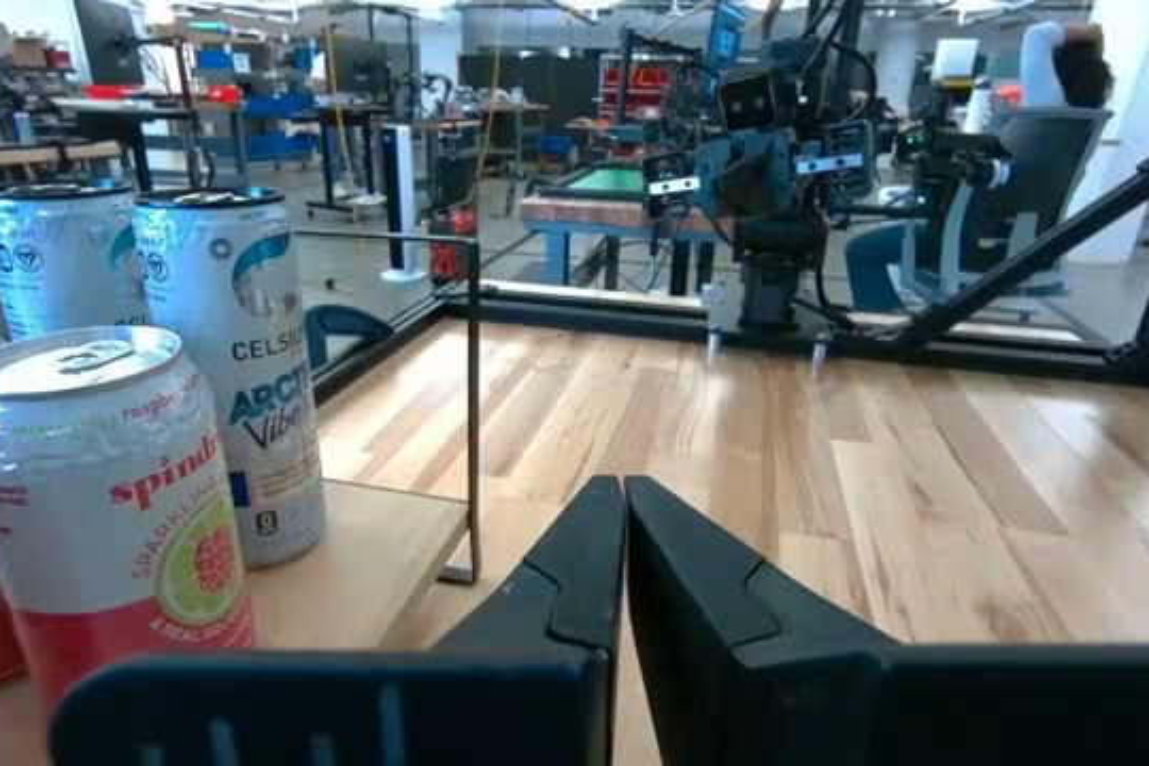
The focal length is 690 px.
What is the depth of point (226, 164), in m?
4.537
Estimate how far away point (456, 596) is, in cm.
35.9
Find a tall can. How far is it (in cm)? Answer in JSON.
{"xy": [213, 241], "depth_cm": 24.6}
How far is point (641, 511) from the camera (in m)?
0.090
